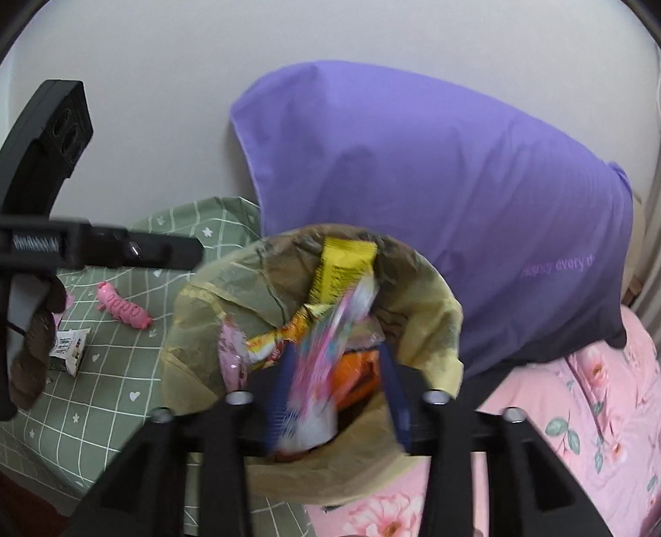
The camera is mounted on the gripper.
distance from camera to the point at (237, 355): 20.4 centimetres.
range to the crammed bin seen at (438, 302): 16.2 centimetres.
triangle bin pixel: Not in this picture.
